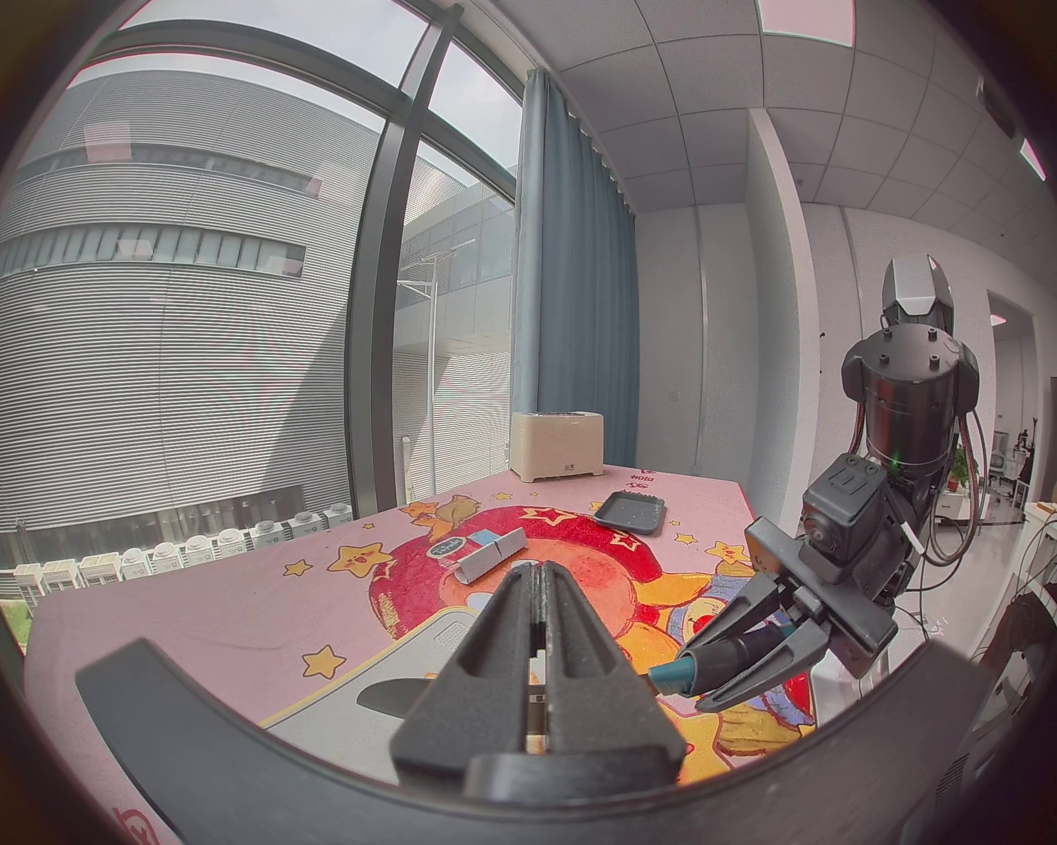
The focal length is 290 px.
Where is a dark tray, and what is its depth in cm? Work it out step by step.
Position in the image: (629, 511)
Opposite edges: (601, 506), (662, 518)
Apparent size = sqrt((662 - 601)^2 + (518 - 506)^2) = 62 px
Physical size: about 11.2 cm
Distance from the camera = focal length * physical size / apparent size = 290 * 11.2 / 62 = 52.4 cm
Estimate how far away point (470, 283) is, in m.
1.14
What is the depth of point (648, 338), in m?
2.57
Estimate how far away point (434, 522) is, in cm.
44.0
